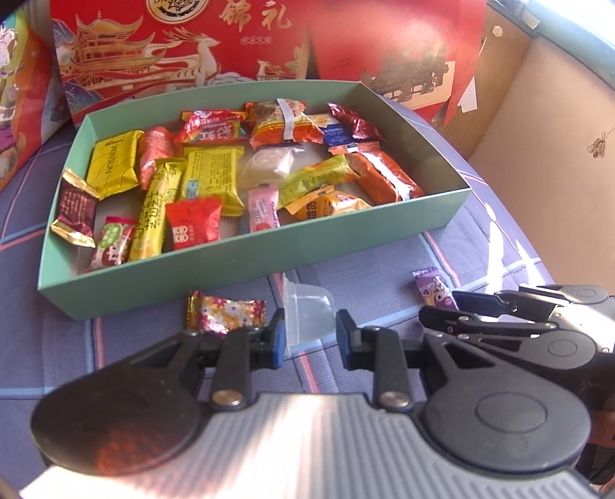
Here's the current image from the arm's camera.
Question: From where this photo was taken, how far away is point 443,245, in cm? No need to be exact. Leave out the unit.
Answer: 28

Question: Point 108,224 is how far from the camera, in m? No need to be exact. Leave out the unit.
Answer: 0.21

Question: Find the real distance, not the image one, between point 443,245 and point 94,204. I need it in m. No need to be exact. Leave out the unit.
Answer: 0.34

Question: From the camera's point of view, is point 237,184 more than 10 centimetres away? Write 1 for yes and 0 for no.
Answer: 1

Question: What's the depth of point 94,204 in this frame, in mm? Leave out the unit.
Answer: 203

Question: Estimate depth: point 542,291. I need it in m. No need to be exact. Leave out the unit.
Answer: 0.17

